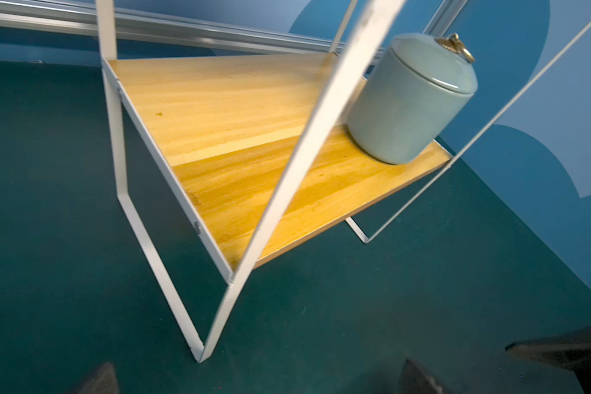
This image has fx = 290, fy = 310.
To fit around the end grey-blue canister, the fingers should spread 6.9 cm.
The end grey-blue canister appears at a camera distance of 20.4 cm.
